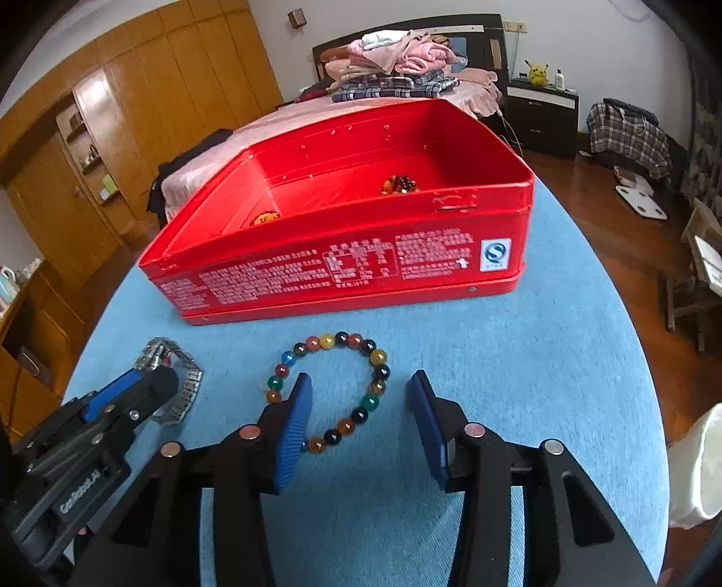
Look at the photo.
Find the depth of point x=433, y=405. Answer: 88 mm
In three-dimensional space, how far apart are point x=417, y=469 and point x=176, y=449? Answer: 90 mm
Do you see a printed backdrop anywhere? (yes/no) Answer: no
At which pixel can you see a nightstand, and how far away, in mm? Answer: x=542, y=113, 1097 mm
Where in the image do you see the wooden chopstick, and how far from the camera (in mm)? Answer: This image doesn't seem to have a wooden chopstick in it.
